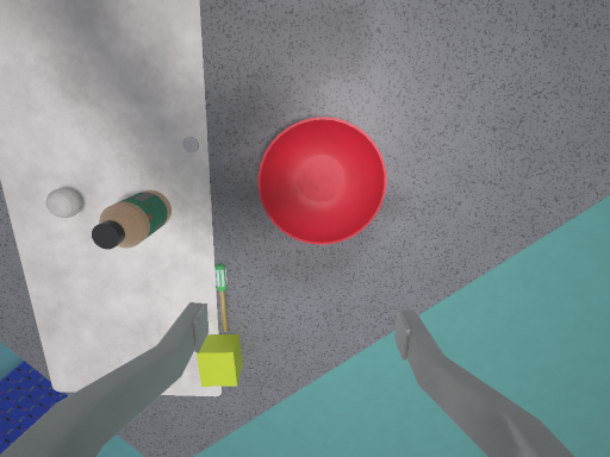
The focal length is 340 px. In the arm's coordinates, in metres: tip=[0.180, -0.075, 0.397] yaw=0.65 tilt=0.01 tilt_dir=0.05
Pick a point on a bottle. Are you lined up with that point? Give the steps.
Bottle: pixel (131, 220)
Spot straight below the gripper: (305, 183)
Gap right in the image ≈ -0.201 m
Gap up in the image ≈ -0.034 m
Image right, in the arm's axes = (cos(yaw), sin(yaw)) = (cos(0.65), sin(0.65)) = (0.796, 0.605)
Image up, in the arm's axes = (-sin(yaw), cos(yaw)) = (-0.605, 0.796)
Move = gap right × image right + gap up × image up = -0.201 × (0.796, 0.605) + (-0.034) × (-0.605, 0.796) = (-0.139, -0.149) m
New position = tip + move = (0.180, -0.075) + (-0.139, -0.149) = (0.041, -0.224) m
Distance to move = √((-0.139)² + (-0.149)²) = 0.204 m
Lined up (within 0.02 m)? 0.204 ≥ 0.02, so no
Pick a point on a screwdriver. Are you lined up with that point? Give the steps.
Screwdriver: pixel (222, 289)
Spot straight below the gripper: (305, 183)
Gap right in the image ≈ -0.119 m
Gap up in the image ≈ -0.165 m
Image right, in the arm's axes = (cos(yaw), sin(yaw)) = (cos(0.65), sin(0.65)) = (0.796, 0.605)
Image up, in the arm's axes = (-sin(yaw), cos(yaw)) = (-0.605, 0.796)
Move = gap right × image right + gap up × image up = -0.119 × (0.796, 0.605) + (-0.165) × (-0.605, 0.796) = (0.005, -0.203) m
New position = tip + move = (0.180, -0.075) + (0.005, -0.203) = (0.185, -0.278) m
Distance to move = √(0.005² + (-0.203)²) = 0.203 m
Lined up (within 0.02 m)? 0.203 ≥ 0.02, so no
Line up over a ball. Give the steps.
Ball: pixel (63, 202)
Spot straight below the gripper: (305, 183)
Gap right in the image ≈ -0.318 m
Gap up in the image ≈ -0.032 m
Image right, in the arm's axes = (cos(yaw), sin(yaw)) = (cos(0.65), sin(0.65)) = (0.796, 0.605)
Image up, in the arm's axes = (-sin(yaw), cos(yaw)) = (-0.605, 0.796)
Move = gap right × image right + gap up × image up = -0.318 × (0.796, 0.605) + (-0.032) × (-0.605, 0.796) = (-0.234, -0.218) m
New position = tip + move = (0.180, -0.075) + (-0.234, -0.218) = (-0.054, -0.293) m
Distance to move = √((-0.234)² + (-0.218)²) = 0.320 m
Lined up before moving (within 0.02 m)? 0.320 ≥ 0.02, so no
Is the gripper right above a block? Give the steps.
Block: pixel (219, 361)
Spot straight below the gripper: (305, 183)
Gap right in the image ≈ -0.119 m
Gap up in the image ≈ -0.267 m
Image right, in the arm's axes = (cos(yaw), sin(yaw)) = (cos(0.65), sin(0.65)) = (0.796, 0.605)
Image up, in the arm's axes = (-sin(yaw), cos(yaw)) = (-0.605, 0.796)
Move = gap right × image right + gap up × image up = -0.119 × (0.796, 0.605) + (-0.267) × (-0.605, 0.796) = (0.067, -0.285) m
New position = tip + move = (0.180, -0.075) + (0.067, -0.285) = (0.247, -0.360) m
Distance to move = √(0.067² + (-0.285)²) = 0.293 m
Lined up (within 0.02 m)? 0.293 ≥ 0.02, so no
